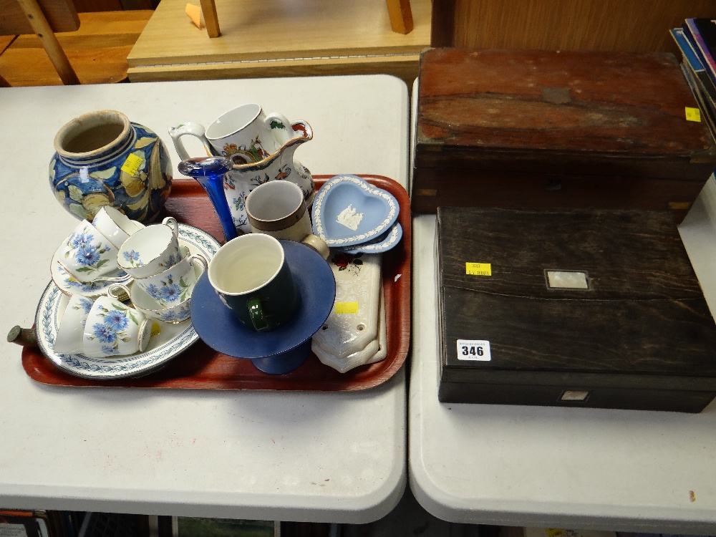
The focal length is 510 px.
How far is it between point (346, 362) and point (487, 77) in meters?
0.58

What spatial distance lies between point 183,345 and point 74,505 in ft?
0.80

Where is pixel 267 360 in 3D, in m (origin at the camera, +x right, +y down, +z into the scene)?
(-0.13, 0.13, 0.74)

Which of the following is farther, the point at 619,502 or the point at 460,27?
the point at 460,27

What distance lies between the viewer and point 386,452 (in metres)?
0.67

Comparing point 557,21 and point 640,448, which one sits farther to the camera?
point 557,21

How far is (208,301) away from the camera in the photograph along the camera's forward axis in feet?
2.27

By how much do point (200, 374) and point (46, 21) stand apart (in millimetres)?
1081

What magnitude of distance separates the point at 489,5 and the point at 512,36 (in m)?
0.09

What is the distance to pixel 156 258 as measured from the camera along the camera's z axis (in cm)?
72

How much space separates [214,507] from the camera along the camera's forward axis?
2.11 feet

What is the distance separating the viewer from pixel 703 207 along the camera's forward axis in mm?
913

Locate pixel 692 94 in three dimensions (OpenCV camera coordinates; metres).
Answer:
(0.57, -0.30, 0.87)

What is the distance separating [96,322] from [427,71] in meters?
0.70

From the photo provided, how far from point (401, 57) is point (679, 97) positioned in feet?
2.38

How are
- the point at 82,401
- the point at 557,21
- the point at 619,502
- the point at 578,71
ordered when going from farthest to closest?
the point at 557,21 → the point at 578,71 → the point at 82,401 → the point at 619,502

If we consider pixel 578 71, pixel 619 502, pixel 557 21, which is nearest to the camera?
pixel 619 502

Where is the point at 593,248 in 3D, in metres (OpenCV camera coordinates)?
(0.34, -0.03, 0.73)

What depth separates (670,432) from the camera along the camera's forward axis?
0.67 m

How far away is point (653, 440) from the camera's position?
0.66m

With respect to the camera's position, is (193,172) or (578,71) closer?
(193,172)

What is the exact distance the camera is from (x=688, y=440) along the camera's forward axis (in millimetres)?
661

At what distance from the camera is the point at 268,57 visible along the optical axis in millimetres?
1443
